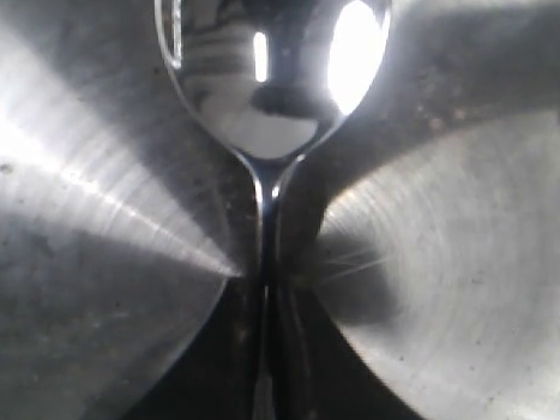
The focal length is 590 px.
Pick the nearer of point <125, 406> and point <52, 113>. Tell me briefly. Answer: Point <52, 113> is nearer the lens.
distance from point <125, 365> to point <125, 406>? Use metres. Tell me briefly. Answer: About 0.011 metres.
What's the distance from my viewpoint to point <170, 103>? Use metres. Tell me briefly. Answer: The depth is 0.106 metres.
